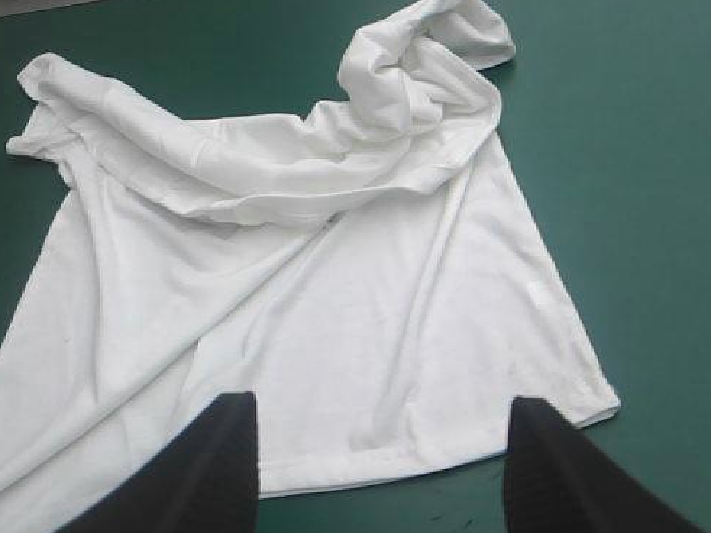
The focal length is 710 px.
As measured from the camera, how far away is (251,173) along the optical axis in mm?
523

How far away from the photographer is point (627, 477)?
9.2 centimetres

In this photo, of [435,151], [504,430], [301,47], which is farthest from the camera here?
[301,47]

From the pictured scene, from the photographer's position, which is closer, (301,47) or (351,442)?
(351,442)

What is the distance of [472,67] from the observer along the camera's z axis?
0.595 meters

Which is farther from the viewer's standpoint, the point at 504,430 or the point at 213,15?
the point at 213,15

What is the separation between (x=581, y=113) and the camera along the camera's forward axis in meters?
0.557

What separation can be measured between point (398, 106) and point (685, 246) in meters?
0.223

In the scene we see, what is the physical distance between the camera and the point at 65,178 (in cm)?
63.2

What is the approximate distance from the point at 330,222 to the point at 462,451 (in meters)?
0.206

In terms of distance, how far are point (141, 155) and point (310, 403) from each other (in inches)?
10.87

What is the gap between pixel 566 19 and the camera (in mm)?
618

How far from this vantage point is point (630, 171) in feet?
1.702

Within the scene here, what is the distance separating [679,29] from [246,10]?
0.406 metres

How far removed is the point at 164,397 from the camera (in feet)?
1.626

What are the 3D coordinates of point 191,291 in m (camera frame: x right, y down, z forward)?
(-0.122, 0.019, 0.539)

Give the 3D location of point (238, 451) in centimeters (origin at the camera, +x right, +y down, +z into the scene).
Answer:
(-1.7, 2.7, 10.6)

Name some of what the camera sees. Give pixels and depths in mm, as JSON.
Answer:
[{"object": "T-shirt", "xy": [332, 277], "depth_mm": 524}]
